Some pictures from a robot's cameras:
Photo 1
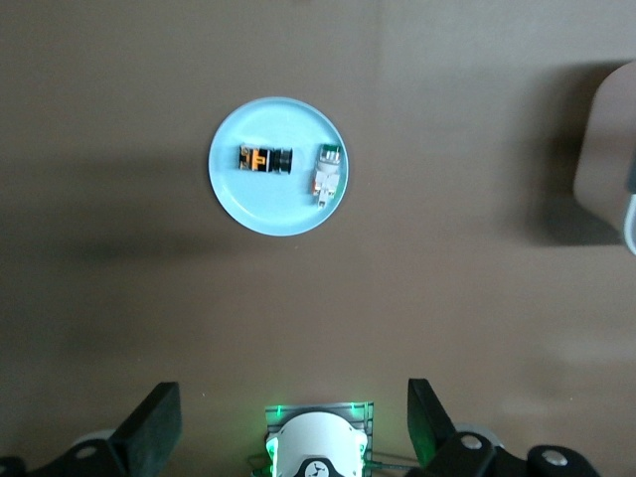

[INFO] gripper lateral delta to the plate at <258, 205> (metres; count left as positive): 0.078
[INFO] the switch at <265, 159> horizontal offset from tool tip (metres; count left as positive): 0.061
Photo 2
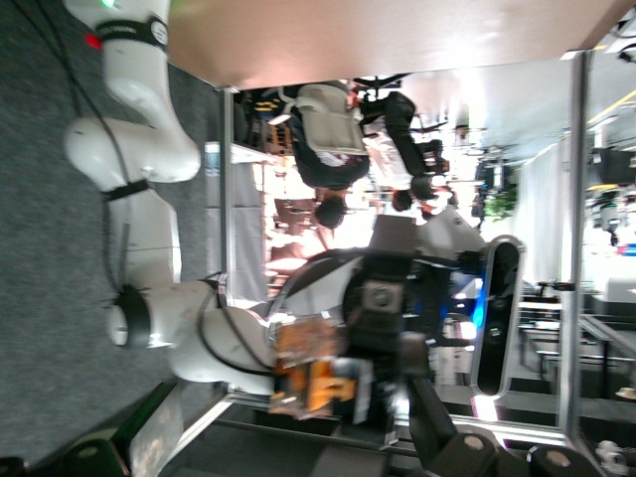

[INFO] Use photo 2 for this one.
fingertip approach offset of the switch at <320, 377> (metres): 0.132
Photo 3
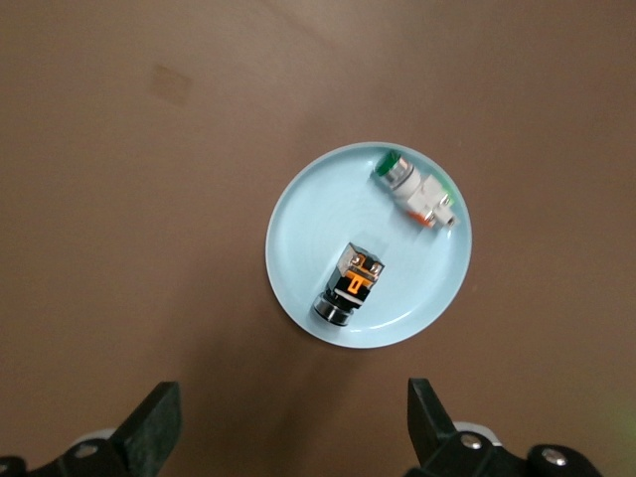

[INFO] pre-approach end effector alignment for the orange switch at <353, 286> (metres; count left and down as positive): -0.037, -0.011
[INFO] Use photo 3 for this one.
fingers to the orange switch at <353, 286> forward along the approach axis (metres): 0.161
